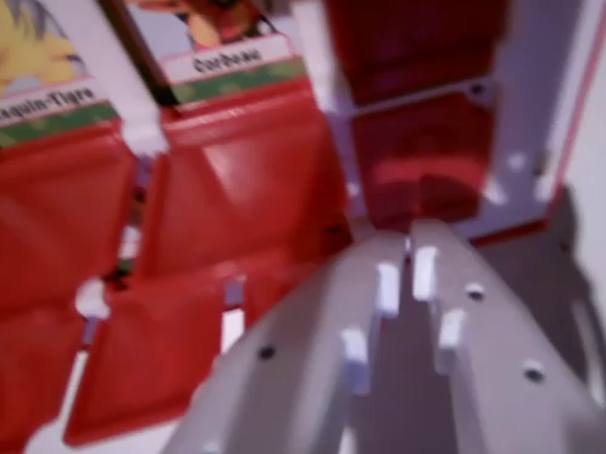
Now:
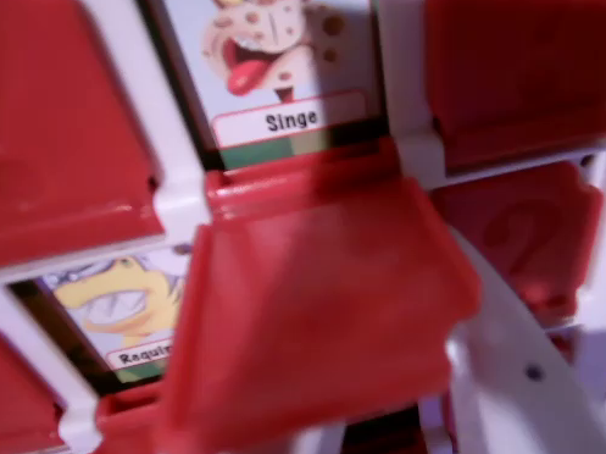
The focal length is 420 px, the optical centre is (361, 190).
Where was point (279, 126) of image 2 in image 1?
moved
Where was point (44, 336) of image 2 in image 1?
out of view
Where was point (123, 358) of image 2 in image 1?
out of view
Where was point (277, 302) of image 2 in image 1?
on the gripper
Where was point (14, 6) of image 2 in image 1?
out of view
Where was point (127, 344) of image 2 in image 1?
out of view
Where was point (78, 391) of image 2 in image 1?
out of view
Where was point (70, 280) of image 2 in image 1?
out of view
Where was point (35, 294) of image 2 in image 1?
out of view
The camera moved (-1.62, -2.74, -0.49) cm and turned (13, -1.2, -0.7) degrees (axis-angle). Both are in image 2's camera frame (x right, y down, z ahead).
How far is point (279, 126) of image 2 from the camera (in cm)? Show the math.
Match in image 1: it moved, so can't triangulate
Depth by eye: about 5.9 cm
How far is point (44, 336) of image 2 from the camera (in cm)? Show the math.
Match in image 1: out of view, so can't triangulate
Depth by eye: about 6.5 cm
